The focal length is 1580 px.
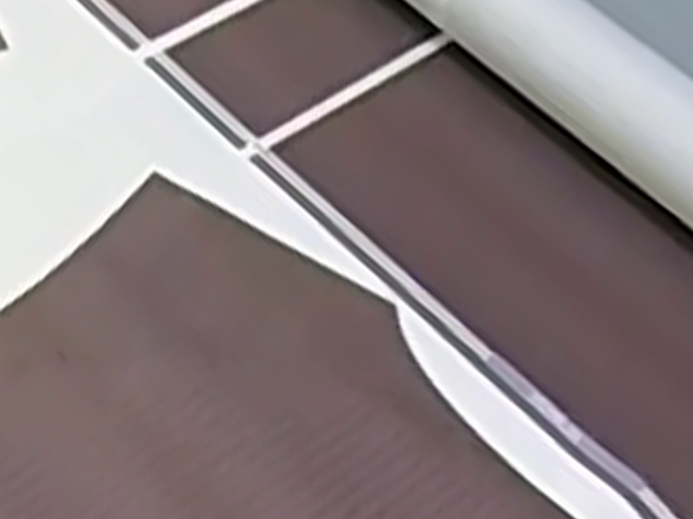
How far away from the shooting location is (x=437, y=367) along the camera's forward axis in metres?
0.758

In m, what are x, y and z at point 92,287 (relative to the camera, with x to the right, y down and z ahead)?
(-0.121, 0.013, 0.748)

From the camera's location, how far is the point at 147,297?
2.456 feet

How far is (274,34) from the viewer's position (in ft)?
2.896

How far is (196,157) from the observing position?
817 millimetres

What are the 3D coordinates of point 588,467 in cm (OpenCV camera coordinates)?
(10.7, 9.3, 74.1)

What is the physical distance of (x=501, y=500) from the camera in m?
0.720

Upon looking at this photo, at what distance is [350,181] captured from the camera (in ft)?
2.727

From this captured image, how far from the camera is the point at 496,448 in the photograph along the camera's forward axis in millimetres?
736

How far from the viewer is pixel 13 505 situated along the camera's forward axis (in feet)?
2.177

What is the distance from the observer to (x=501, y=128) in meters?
0.871

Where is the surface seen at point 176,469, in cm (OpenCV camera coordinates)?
(-7.4, 9.1, 69.2)
